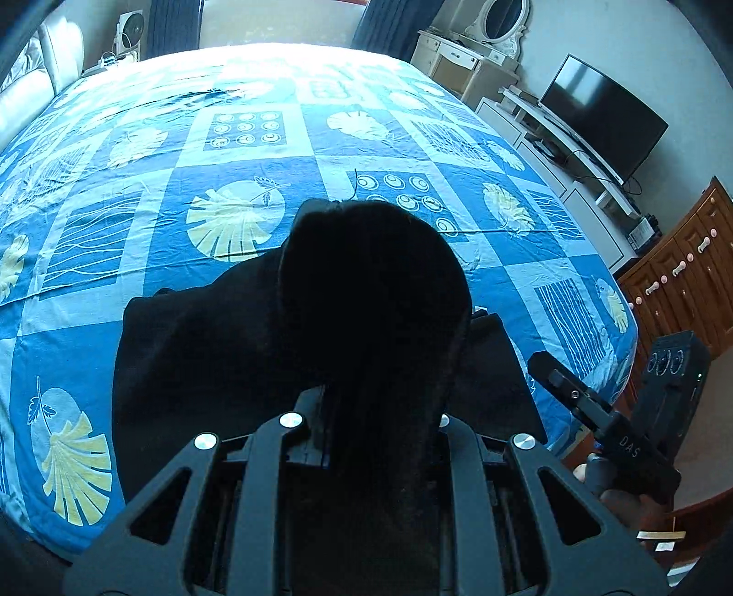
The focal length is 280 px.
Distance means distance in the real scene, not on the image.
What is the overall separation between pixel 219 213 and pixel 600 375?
60.6 centimetres

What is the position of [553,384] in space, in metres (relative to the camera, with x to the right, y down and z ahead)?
(0.112, 0.054, 0.134)

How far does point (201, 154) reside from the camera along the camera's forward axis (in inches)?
13.55

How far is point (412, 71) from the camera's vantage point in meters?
1.03

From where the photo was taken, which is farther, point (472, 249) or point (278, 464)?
point (472, 249)

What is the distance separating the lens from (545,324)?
1.118 feet

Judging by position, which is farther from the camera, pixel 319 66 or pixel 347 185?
pixel 319 66

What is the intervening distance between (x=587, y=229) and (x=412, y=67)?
1.28 meters

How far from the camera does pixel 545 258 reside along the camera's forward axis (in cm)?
42.9

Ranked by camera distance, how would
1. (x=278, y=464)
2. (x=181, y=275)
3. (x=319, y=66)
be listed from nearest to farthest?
1. (x=278, y=464)
2. (x=181, y=275)
3. (x=319, y=66)

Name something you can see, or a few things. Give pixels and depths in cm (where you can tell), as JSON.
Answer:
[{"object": "brown cabinet", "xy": [687, 266]}, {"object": "blue patterned bed sheet", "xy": [256, 151], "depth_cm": 37.6}, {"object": "TV", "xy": [604, 119]}, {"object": "black pants", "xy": [220, 348]}]

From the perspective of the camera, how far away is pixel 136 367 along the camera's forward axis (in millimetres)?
157

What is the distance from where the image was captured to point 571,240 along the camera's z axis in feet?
1.69

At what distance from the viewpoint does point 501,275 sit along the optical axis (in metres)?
0.36

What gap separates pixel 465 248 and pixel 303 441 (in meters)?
0.35

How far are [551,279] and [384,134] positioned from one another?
42.0cm

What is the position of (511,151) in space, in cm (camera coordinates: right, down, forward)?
(44.9, -44.1, 70.5)

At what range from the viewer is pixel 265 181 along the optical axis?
340mm
